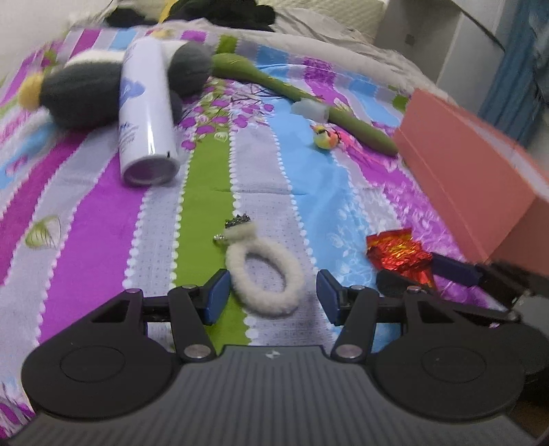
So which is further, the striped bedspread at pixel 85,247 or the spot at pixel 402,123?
the spot at pixel 402,123
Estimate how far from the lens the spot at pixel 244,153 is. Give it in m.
roughly 0.296 m
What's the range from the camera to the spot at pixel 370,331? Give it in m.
roughly 0.066 m
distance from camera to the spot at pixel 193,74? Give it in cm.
roughly 33.8 cm
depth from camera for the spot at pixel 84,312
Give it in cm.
roughly 12.5 cm
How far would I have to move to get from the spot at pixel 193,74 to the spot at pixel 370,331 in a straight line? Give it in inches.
roughly 15.8 in
